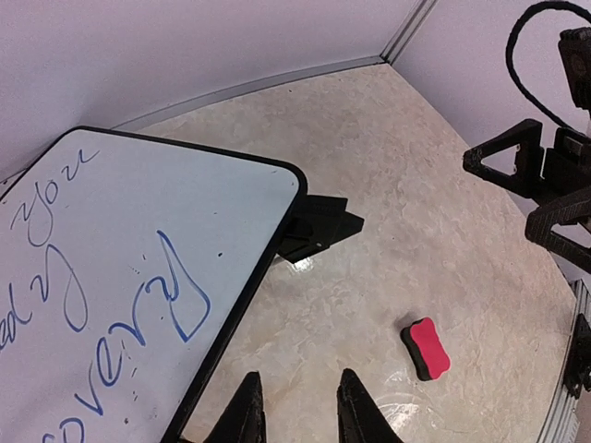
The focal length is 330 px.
Which side should I shove the whiteboard at (136, 239) from, left or right, so it slides out of the frame across the more distant side edge?

left

Poking the whiteboard at (136, 239) so it moves away from the image's vertical centre line: left or right side?

right

In the camera view, is neither 'the gripper is left of the eraser' nor 'the eraser is right of the gripper' false?

yes

From the camera's view, to which side is the eraser displaced from the gripper, right or left?

right

